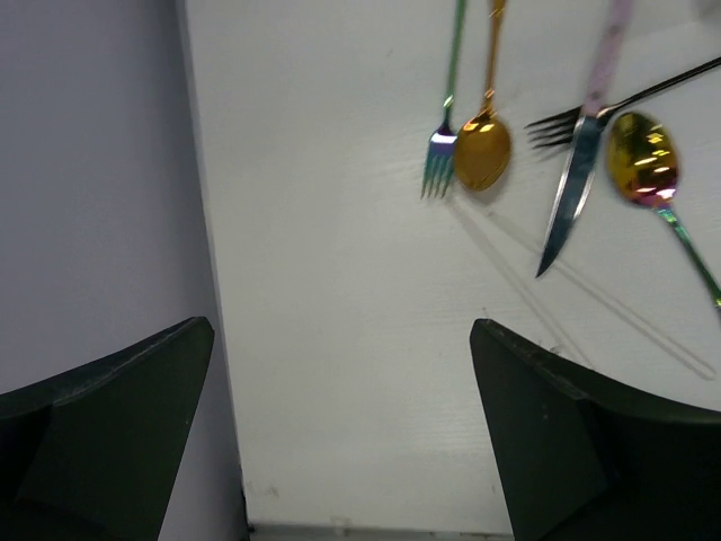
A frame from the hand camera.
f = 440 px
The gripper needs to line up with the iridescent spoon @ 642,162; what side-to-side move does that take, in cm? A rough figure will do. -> right: 19
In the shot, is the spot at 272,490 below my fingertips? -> yes
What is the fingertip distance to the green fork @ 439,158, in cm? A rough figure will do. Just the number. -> 24
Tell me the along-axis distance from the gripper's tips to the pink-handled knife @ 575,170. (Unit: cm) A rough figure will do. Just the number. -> 18
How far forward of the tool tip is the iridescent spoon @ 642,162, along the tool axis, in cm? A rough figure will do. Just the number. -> 15
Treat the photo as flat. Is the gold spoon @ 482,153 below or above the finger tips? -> above
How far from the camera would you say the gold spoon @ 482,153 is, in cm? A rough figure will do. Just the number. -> 32
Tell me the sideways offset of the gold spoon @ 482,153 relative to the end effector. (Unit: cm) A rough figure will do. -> right: 10
